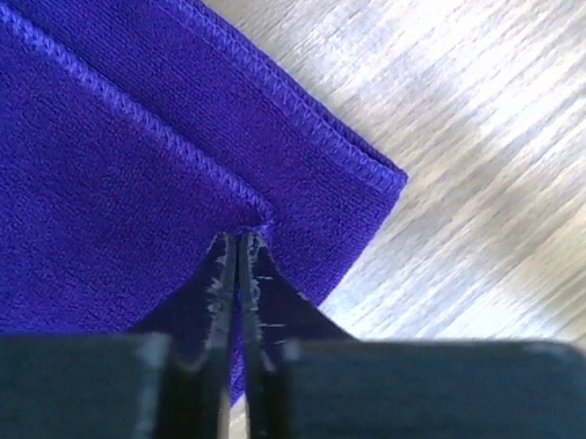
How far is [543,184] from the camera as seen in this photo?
17.6 centimetres

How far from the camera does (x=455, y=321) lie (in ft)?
0.59

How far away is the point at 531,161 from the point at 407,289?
56 millimetres

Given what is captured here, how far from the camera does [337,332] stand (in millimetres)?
85

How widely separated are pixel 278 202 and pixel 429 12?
0.245 ft

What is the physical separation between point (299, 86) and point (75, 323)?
94mm

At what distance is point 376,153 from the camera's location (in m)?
0.15

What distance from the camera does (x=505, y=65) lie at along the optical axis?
16.8 centimetres

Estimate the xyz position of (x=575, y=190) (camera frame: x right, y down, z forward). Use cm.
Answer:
(9.1, -1.0, 17.8)

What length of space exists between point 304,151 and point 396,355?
119 millimetres

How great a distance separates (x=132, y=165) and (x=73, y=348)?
0.12m

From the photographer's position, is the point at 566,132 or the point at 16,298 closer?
the point at 16,298

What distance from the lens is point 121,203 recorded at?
5.74 inches

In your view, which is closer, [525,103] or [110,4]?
[110,4]

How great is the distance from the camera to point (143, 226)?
0.15m

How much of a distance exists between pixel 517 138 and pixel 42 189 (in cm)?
14.5

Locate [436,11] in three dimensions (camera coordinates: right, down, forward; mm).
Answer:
(44, -64, 162)

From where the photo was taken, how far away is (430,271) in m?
0.18

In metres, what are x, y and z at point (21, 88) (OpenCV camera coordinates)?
(-0.075, -0.036, 0.137)

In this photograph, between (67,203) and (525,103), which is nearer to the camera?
(67,203)

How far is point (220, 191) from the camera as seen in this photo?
5.83 inches
